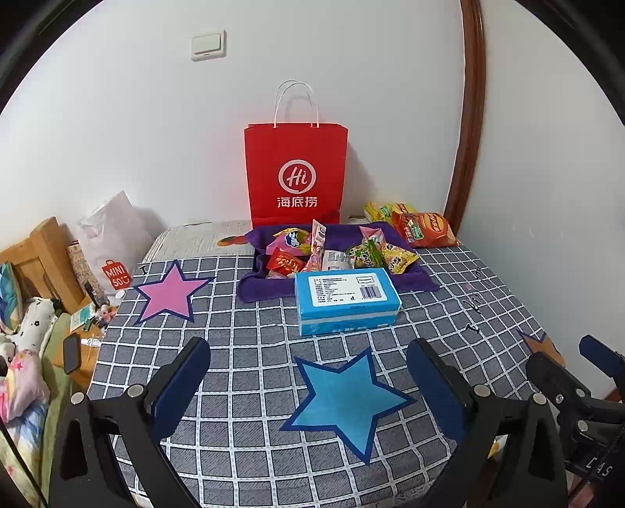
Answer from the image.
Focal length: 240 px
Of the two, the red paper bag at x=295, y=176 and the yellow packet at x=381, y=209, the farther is the yellow packet.
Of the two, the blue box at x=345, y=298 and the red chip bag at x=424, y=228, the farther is the red chip bag.
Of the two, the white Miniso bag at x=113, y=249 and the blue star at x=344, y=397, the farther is the white Miniso bag.
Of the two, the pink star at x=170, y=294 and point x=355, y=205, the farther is point x=355, y=205.
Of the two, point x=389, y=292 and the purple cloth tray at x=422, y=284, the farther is the purple cloth tray at x=422, y=284.
